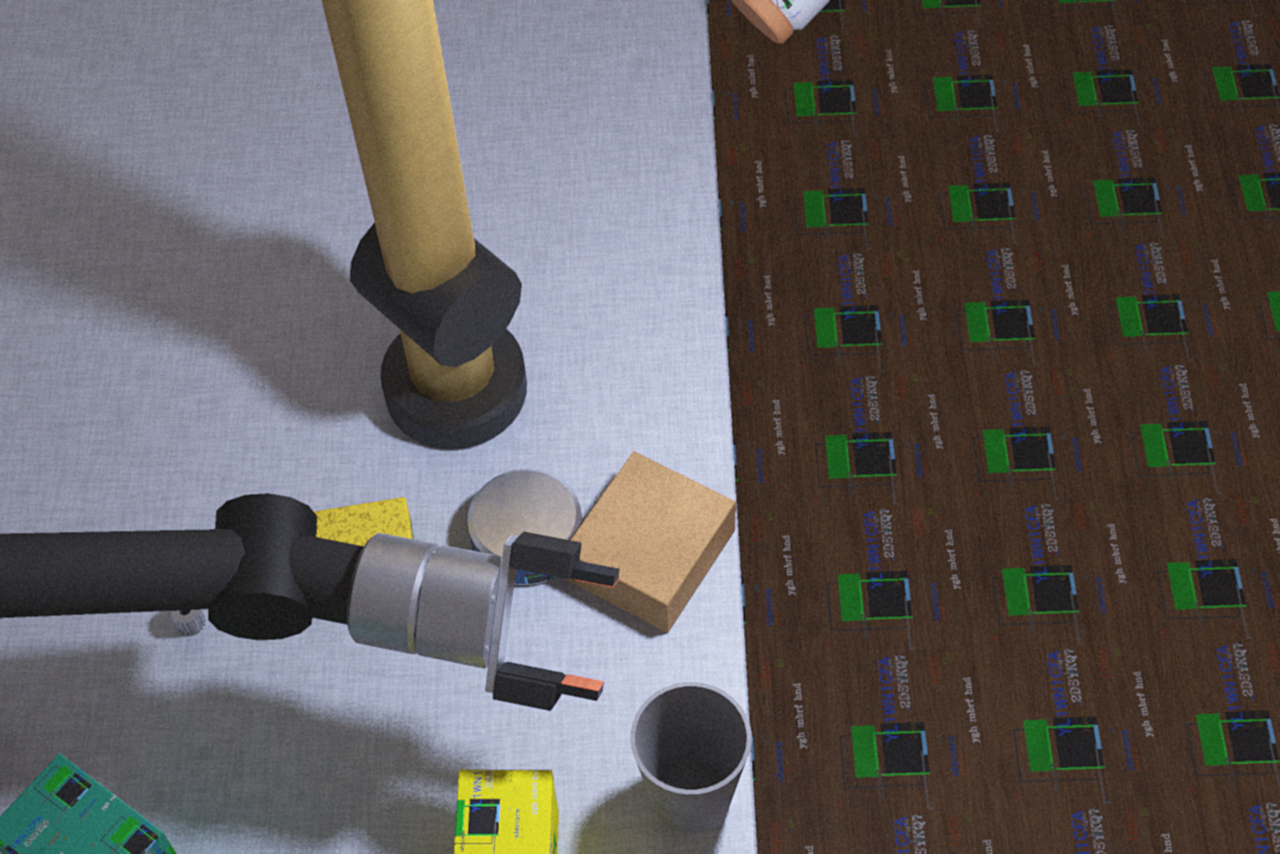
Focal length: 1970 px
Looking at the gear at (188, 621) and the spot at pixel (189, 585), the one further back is the gear at (188, 621).
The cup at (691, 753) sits 1.4 metres from the camera.
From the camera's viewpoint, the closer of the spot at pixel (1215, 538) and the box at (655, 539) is the box at (655, 539).
